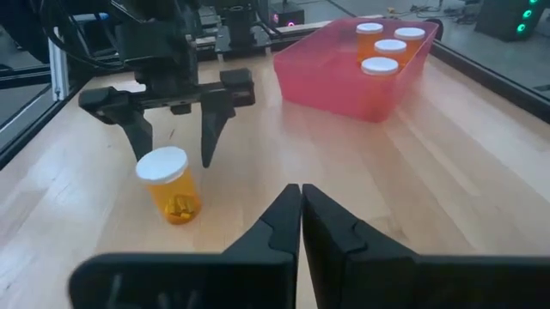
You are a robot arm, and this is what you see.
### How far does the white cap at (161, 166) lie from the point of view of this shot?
Close to 245 mm.

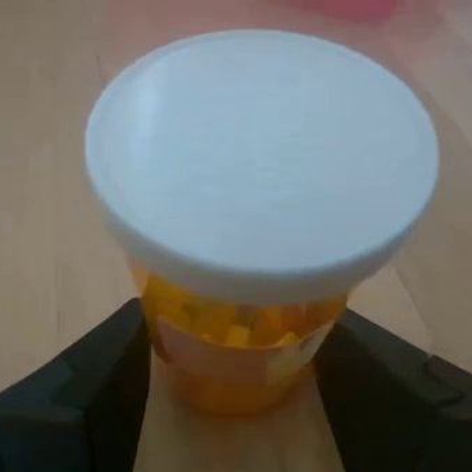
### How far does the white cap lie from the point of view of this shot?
Close to 58 mm.

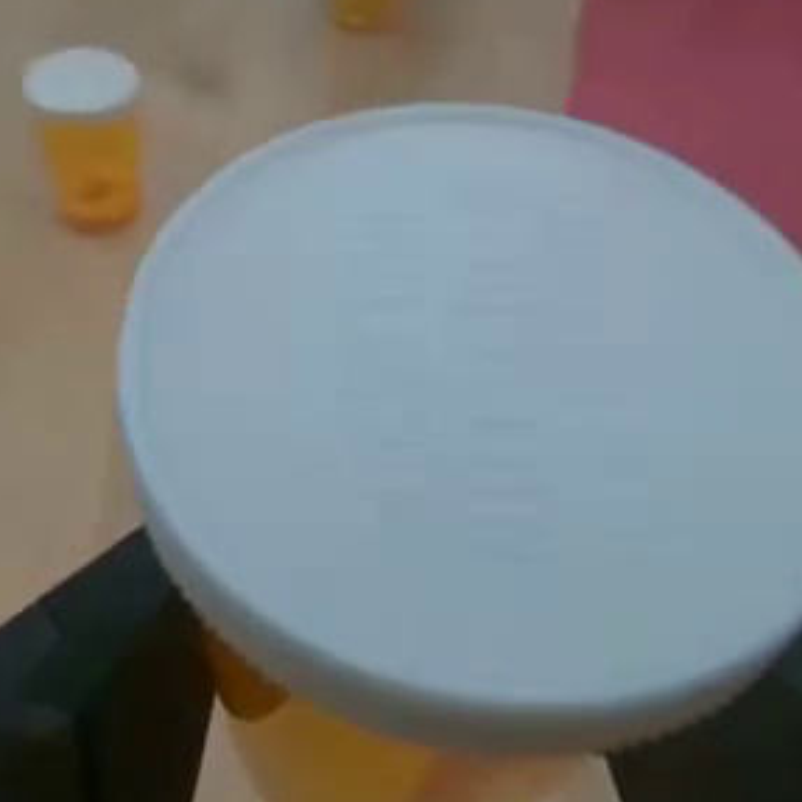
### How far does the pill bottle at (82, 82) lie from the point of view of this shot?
Close to 365 mm.

